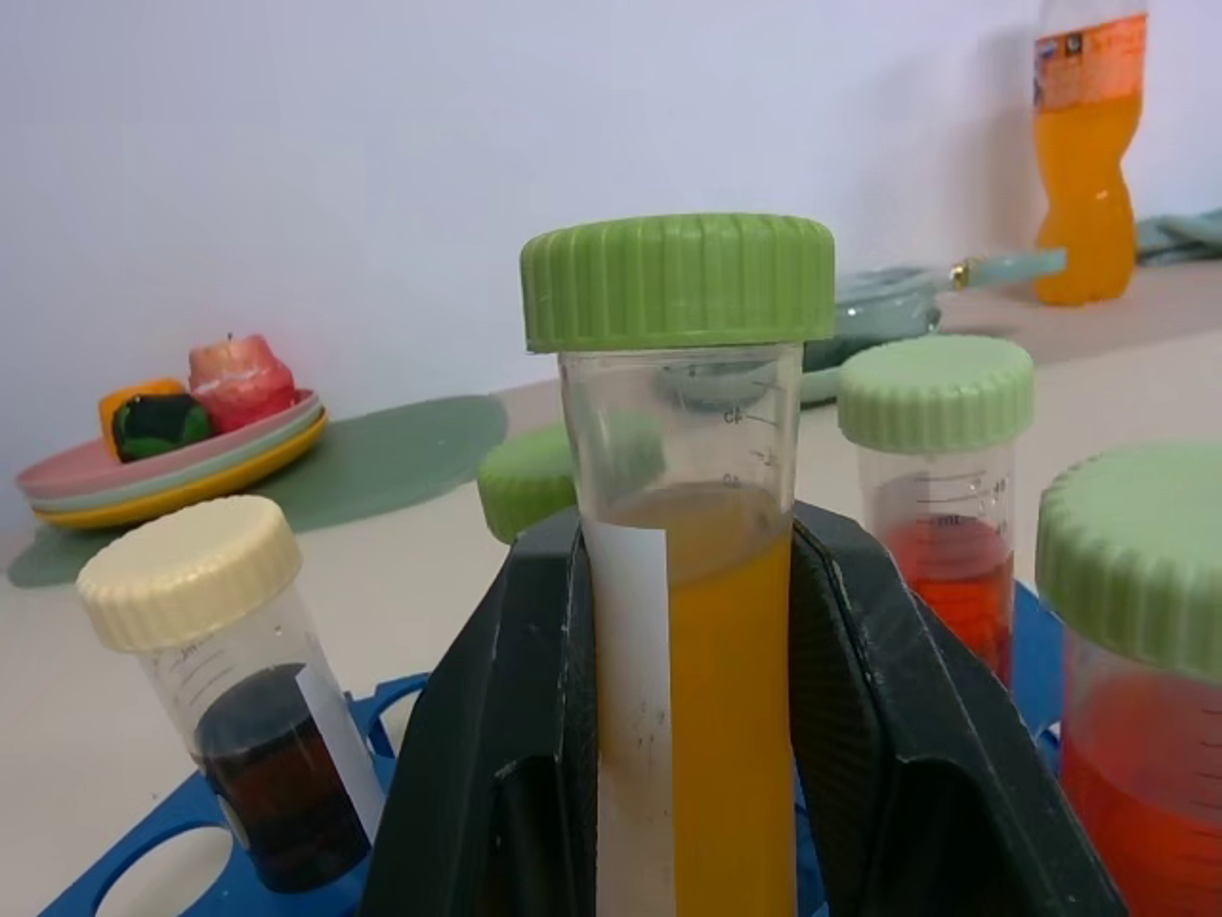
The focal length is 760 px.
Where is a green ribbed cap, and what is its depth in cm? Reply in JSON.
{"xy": [697, 277], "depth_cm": 7.0}
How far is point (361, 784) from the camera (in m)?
0.166
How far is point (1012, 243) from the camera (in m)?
0.591
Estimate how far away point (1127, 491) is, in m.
0.088
